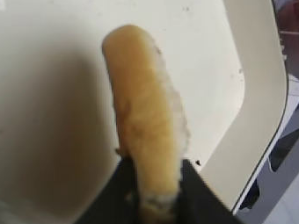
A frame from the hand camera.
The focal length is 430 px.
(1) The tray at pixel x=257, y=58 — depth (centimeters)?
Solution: 25 centimetres
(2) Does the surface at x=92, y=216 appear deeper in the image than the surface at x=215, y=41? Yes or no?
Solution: no
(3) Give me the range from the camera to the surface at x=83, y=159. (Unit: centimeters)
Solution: 17 centimetres
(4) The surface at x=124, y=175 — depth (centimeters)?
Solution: 11 centimetres
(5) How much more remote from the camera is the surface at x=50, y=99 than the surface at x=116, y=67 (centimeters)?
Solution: 5 centimetres
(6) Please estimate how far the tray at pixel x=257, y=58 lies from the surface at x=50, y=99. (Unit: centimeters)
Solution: 14 centimetres
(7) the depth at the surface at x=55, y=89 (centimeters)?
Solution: 16 centimetres
